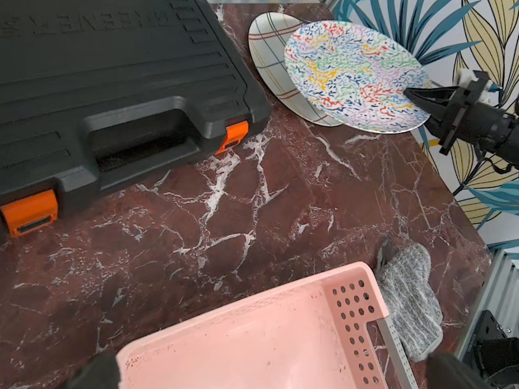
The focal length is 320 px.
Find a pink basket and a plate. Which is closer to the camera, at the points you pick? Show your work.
Pink basket: at (253, 388), depth ≈ 34.7 cm
Plate: at (353, 70), depth ≈ 54.4 cm
Compare the depths: 34.7 < 54.4
Closer: pink basket
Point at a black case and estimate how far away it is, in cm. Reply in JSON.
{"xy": [23, 66], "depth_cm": 28.5}
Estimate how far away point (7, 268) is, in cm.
28.4
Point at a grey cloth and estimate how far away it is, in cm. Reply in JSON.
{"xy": [404, 268], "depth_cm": 49.9}
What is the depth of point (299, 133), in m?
0.566
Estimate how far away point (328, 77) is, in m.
0.522
